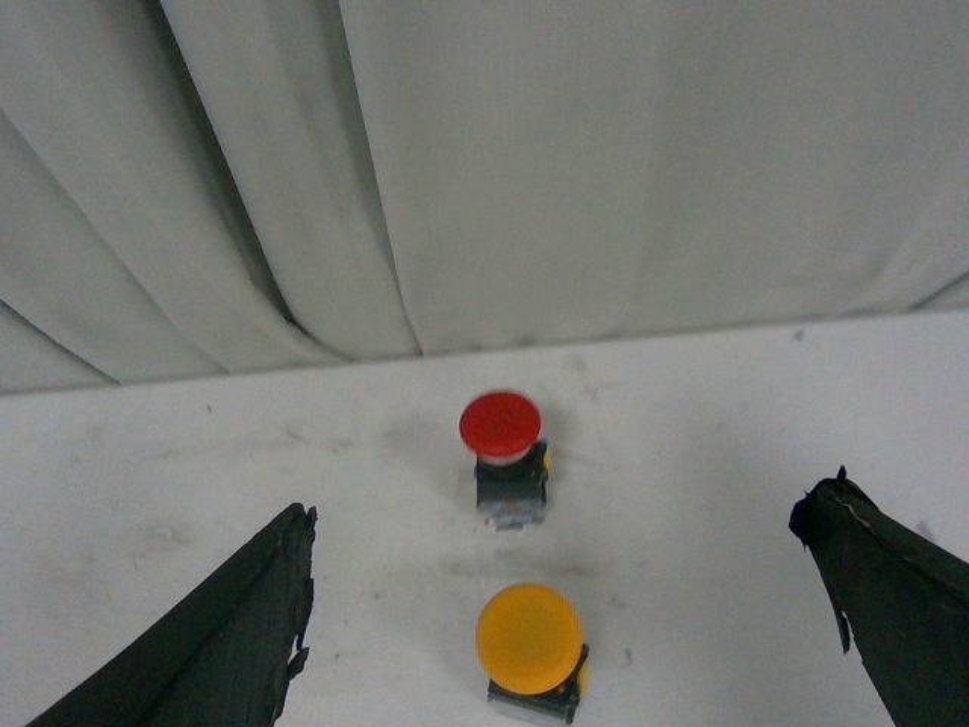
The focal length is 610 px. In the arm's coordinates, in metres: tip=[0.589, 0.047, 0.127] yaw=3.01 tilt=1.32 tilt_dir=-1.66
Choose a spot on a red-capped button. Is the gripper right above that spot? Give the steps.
Red-capped button: at (500, 423)
Going straight down, the gripper lands: below the picture
Offset right in the picture ~ -0.019 m
Offset up in the picture ~ 0.124 m
Picture right, in the arm's axes = (cos(yaw), sin(yaw)) = (cos(3.01), sin(3.01)) = (-0.991, 0.131)
Picture up, in the arm's axes = (-sin(yaw), cos(yaw)) = (-0.131, -0.991)
Move = offset right * picture right + offset up * picture up = -0.019 * (-0.991, 0.131) + 0.124 * (-0.131, -0.991) = (0.003, -0.125) m
New position = tip + move = (0.589, 0.047) + (0.003, -0.125) = (0.592, -0.078) m
Length of the move = sqrt(0.003**2 + (-0.125)**2) = 0.125 m
Lined up (within 0.02 m)? 0.125 >= 0.02, so no
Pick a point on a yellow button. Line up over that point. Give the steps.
Yellow button: at (530, 629)
Going straight down, the gripper lands: below the picture
Offset right in the picture ~ -0.009 m
Offset up in the picture ~ 0.032 m
Picture right, in the arm's axes = (cos(yaw), sin(yaw)) = (cos(3.01), sin(3.01)) = (-0.991, 0.131)
Picture up, in the arm's axes = (-sin(yaw), cos(yaw)) = (-0.131, -0.991)
Move = offset right * picture right + offset up * picture up = -0.009 * (-0.991, 0.131) + 0.032 * (-0.131, -0.991) = (0.005, -0.033) m
New position = tip + move = (0.589, 0.047) + (0.005, -0.033) = (0.594, 0.014) m
Length of the move = sqrt(0.005**2 + (-0.033)**2) = 0.033 m
Lined up before moving (within 0.02 m)? 0.033 >= 0.02, so no
